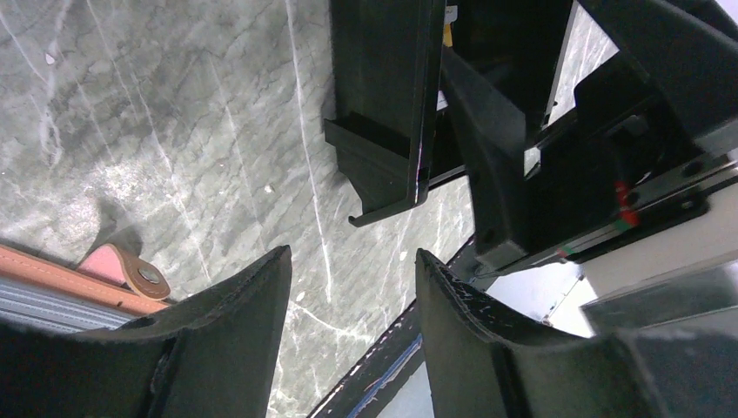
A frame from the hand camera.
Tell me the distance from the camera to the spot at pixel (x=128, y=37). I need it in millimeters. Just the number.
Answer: 145
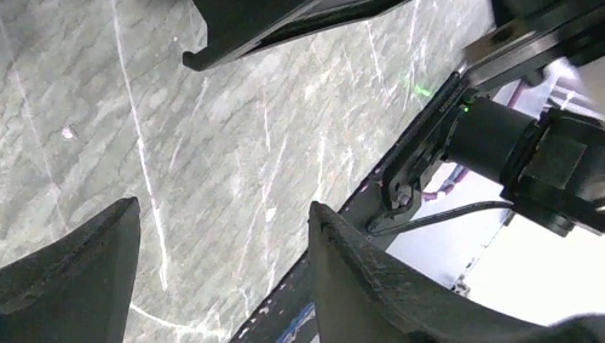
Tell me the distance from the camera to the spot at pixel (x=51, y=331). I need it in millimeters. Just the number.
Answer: 79
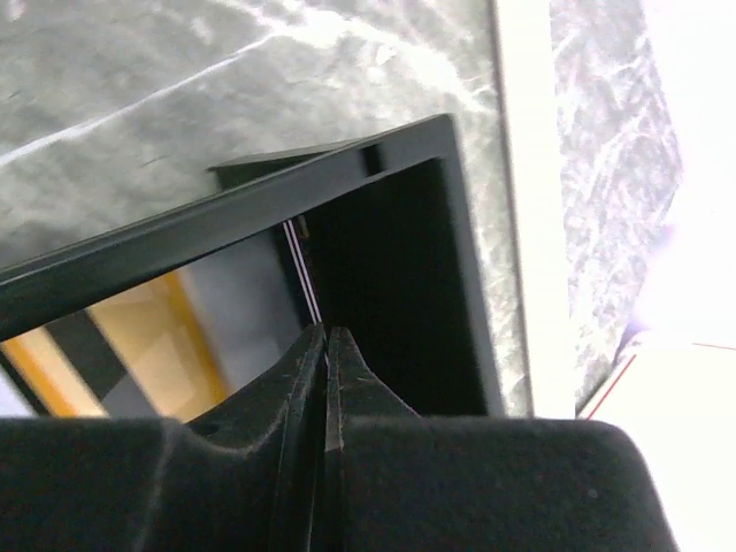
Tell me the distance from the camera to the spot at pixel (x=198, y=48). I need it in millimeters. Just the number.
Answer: 165
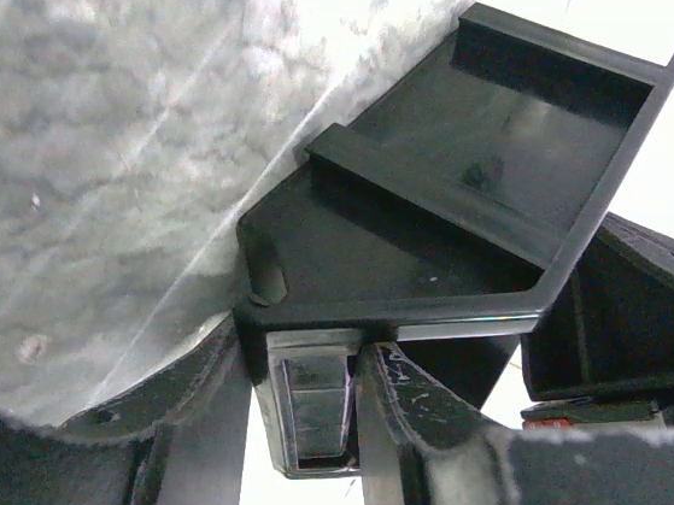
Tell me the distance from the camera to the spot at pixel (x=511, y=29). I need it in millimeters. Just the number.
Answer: 186
